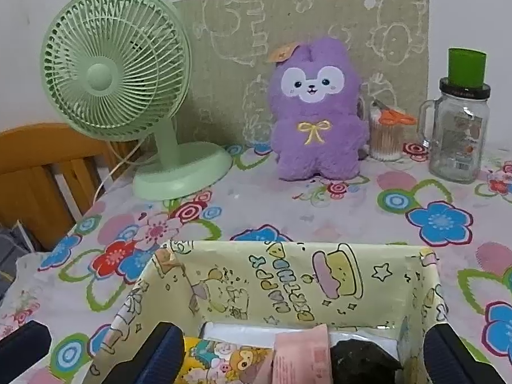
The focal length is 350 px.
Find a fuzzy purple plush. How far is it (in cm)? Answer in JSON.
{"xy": [319, 133], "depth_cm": 45.4}
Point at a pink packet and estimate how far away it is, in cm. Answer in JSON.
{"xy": [300, 380], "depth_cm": 20.8}
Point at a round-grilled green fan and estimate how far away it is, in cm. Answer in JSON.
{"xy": [116, 49], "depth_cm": 31.2}
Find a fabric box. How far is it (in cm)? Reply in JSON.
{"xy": [248, 282], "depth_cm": 24.8}
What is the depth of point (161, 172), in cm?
51.4
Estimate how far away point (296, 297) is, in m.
0.25
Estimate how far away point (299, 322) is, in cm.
26.4
